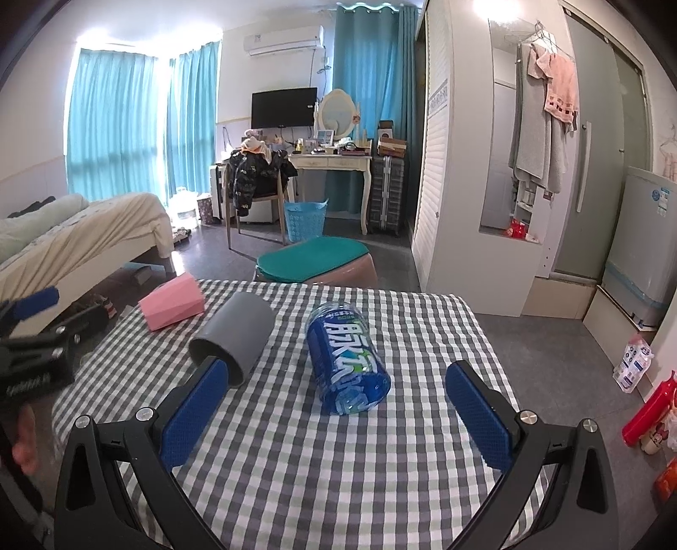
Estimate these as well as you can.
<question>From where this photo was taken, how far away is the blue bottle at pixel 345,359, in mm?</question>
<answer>Around 221 mm</answer>
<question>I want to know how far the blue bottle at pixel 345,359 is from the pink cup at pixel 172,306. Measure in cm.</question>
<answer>Around 26.8 cm</answer>
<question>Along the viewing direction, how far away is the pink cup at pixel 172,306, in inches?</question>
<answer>Around 12.6 in</answer>
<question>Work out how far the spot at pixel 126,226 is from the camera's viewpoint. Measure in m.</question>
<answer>Around 1.100 m</answer>
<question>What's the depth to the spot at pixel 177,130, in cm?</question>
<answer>Around 259.0 cm</answer>
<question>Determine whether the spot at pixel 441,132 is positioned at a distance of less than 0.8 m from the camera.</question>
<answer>No</answer>
